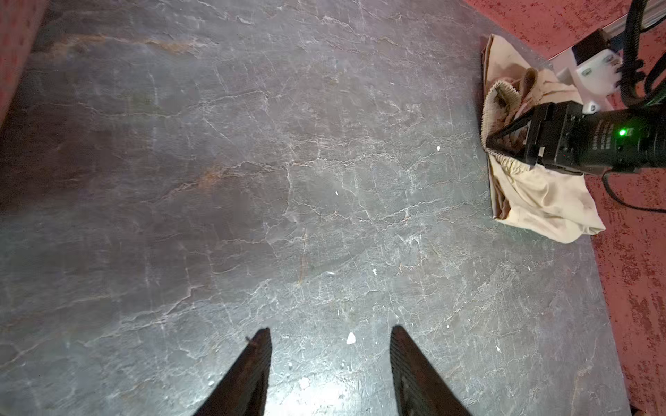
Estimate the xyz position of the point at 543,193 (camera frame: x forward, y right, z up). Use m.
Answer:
(0.346, 0.316, 0.018)

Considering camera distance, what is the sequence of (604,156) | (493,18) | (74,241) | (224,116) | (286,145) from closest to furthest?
(74,241), (224,116), (286,145), (604,156), (493,18)

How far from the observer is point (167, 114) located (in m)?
0.170

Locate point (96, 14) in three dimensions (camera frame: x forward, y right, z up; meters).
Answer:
(0.160, -0.161, 0.123)

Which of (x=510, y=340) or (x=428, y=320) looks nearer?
(x=428, y=320)

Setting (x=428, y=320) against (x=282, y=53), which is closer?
(x=282, y=53)

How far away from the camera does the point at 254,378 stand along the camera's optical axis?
0.075 meters

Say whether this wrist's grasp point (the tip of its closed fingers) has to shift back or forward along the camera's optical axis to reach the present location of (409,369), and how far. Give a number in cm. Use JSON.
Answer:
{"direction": "back", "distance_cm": 2.2}

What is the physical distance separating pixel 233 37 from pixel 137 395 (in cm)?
25.2

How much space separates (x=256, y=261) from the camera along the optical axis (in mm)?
179

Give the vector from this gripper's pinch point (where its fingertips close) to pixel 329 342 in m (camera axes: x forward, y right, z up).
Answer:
(0.099, -0.001, -0.055)

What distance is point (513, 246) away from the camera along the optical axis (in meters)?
0.348

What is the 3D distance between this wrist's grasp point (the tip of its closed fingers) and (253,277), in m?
0.100

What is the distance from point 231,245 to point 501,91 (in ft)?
1.400

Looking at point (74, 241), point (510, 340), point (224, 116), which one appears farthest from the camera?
point (510, 340)

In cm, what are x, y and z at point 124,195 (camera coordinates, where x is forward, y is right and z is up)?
(15.0, -13.2, 0.7)

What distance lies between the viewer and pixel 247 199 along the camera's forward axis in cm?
18.4

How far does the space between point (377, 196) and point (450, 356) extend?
181 mm

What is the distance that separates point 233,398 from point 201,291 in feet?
0.381

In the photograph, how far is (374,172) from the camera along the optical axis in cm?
24.9

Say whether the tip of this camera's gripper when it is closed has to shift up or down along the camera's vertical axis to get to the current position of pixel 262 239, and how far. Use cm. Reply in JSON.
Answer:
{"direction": "up", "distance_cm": 2.7}

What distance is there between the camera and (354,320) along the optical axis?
0.207 metres

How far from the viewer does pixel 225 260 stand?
17.0 centimetres

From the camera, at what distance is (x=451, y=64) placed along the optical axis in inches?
14.07

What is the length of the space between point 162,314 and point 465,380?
30.0cm

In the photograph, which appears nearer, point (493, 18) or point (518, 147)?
point (518, 147)

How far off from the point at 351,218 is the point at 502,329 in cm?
25.7
